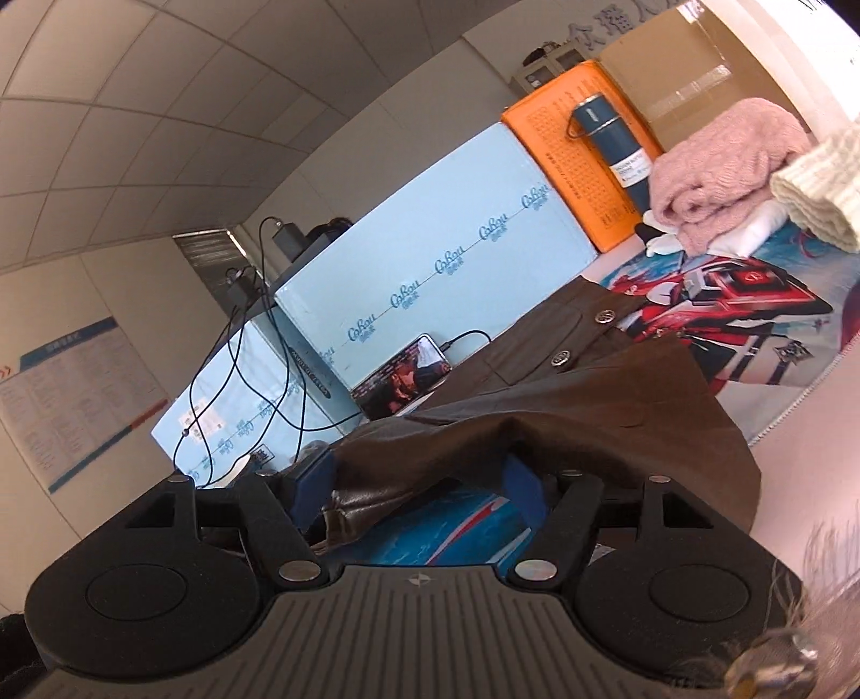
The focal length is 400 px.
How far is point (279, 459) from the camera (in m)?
0.740
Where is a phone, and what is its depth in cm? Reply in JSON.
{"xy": [413, 372], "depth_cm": 62.0}
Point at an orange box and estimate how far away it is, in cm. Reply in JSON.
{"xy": [571, 163], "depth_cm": 54.7}
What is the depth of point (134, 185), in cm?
207.9
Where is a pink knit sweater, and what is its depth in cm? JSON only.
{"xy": [709, 183], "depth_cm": 26.8}
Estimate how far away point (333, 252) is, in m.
0.596
